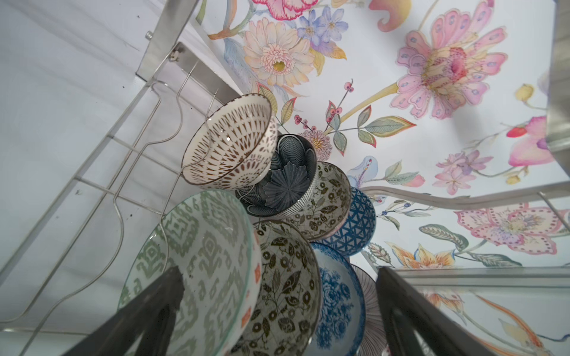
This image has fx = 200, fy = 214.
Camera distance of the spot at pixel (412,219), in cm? Around 49.4 centimeters.
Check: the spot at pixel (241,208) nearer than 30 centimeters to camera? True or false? true
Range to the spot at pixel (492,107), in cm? Maybe 31.7 centimeters.
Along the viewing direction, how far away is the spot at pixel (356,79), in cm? It's 36.1 centimeters away.
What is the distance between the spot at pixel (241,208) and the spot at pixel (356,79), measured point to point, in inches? roughly 12.8 inches
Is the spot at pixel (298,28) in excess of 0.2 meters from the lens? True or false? true
